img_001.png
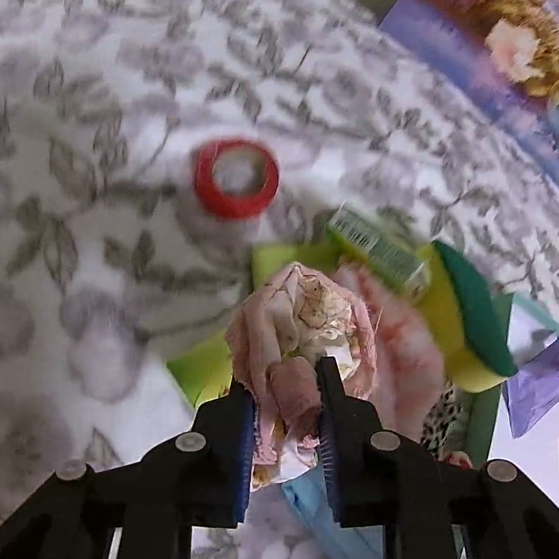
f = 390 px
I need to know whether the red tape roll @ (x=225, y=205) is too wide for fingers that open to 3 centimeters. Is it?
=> yes
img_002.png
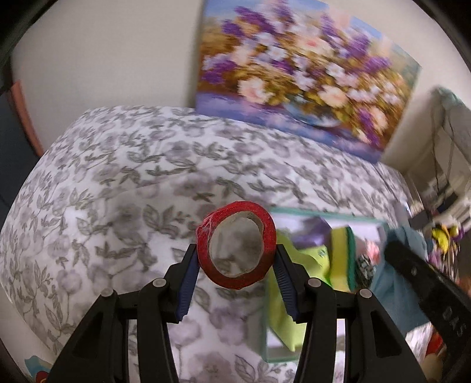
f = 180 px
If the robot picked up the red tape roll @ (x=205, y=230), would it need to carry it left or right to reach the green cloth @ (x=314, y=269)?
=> right
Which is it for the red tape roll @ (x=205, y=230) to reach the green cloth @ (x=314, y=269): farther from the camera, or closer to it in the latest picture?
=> farther
